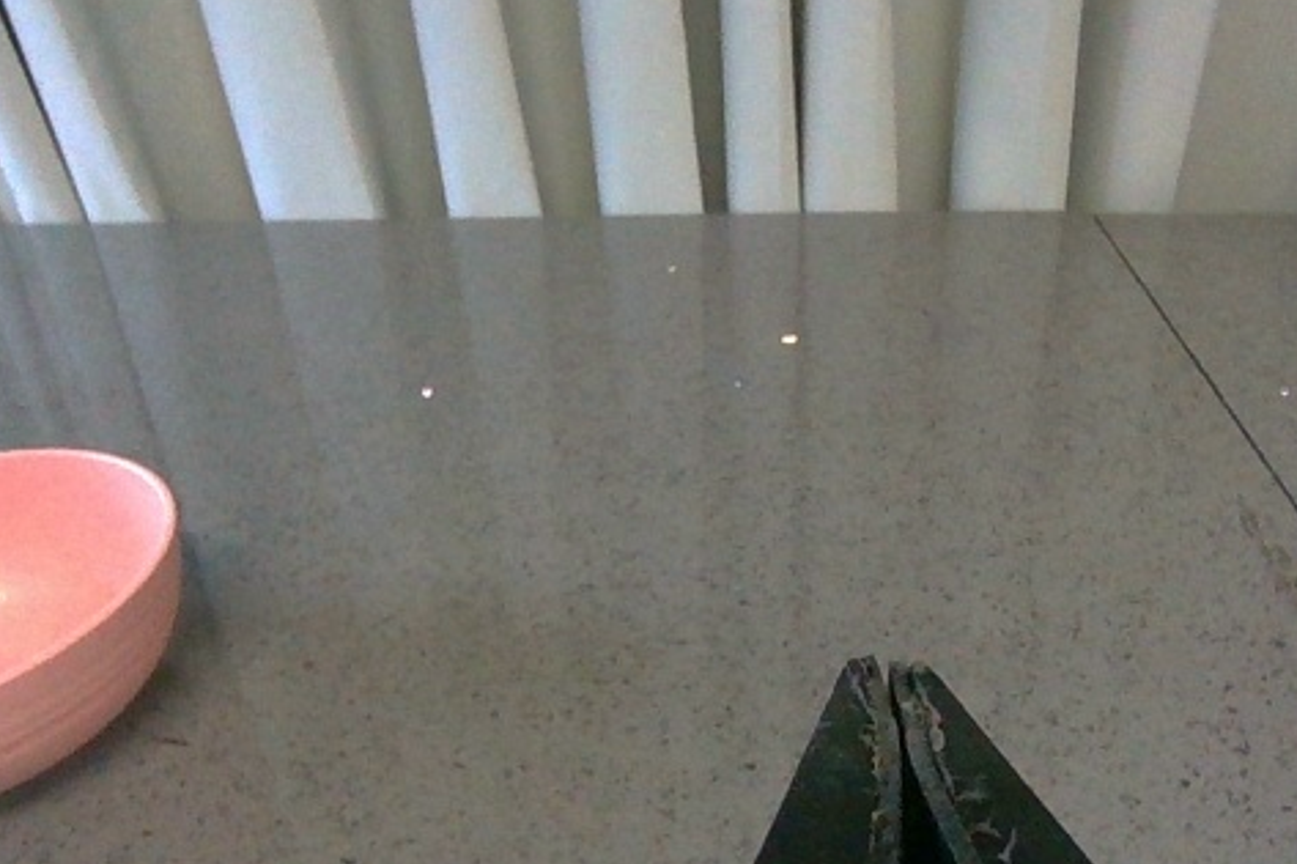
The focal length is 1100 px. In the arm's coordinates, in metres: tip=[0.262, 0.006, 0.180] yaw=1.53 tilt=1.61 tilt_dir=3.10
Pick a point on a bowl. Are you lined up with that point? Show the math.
Bowl: at (28, 563)
Spot straight below the gripper: below the picture
Gap right in the picture ≈ -0.262 m
Gap up in the picture ≈ 0.227 m
Picture right, in the arm's axes = (cos(yaw), sin(yaw)) = (cos(1.53), sin(1.53)) = (0.041, 0.999)
Picture up, in the arm's axes = (-sin(yaw), cos(yaw)) = (-0.999, 0.041)
Move = gap right × picture right + gap up × picture up = -0.262 × (0.041, 0.999) + 0.227 × (-0.999, 0.041) = (-0.238, -0.252) m
Goal = tip + move = (0.262, 0.006) + (-0.238, -0.252) = (0.024, -0.246) m
Length of the move = √((-0.238)² + (-0.252)²) = 0.347 m
Lined up (within 0.02 m)? 0.347 ≥ 0.02, so no
